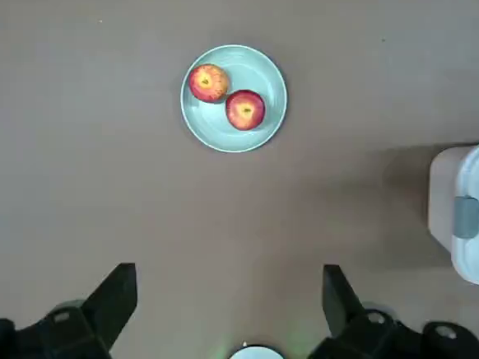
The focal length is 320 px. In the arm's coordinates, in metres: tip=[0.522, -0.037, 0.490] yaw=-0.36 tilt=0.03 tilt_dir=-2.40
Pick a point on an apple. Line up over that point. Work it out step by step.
Apple: pixel (244, 105)
Spot straight below the gripper: (251, 153)
Offset right in the image ≈ -0.011 m
Offset up in the image ≈ 0.092 m
Image right, in the arm's axes = (cos(yaw), sin(yaw)) = (cos(-0.36), sin(-0.36)) = (0.936, -0.352)
Image up, in the arm's axes = (-sin(yaw), cos(yaw)) = (0.352, 0.936)
Move = offset right × image right + offset up × image up = -0.011 × (0.936, -0.352) + 0.092 × (0.352, 0.936) = (0.022, 0.090) m
Target = tip + move = (0.522, -0.037) + (0.022, 0.090) = (0.544, 0.053) m
Length of the move = √(0.022² + 0.090²) = 0.093 m
Lined up to begin with (within 0.02 m)? 0.093 ≥ 0.02, so no
